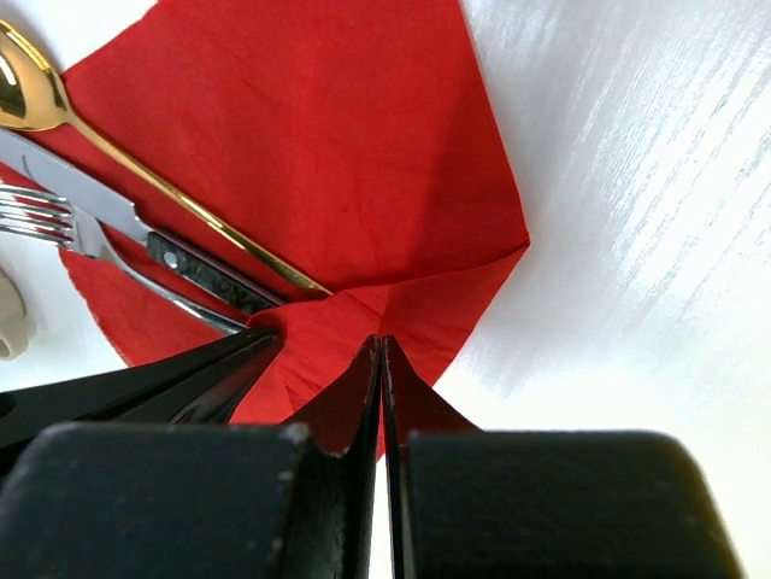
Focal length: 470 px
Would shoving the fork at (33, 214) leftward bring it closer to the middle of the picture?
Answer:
No
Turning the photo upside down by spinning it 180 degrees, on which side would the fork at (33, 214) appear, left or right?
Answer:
Right
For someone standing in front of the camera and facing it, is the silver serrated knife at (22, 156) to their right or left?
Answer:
Right
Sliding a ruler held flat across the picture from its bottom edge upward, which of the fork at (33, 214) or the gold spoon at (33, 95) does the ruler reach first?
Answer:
The fork
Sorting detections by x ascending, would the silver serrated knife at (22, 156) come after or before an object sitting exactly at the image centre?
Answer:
Before
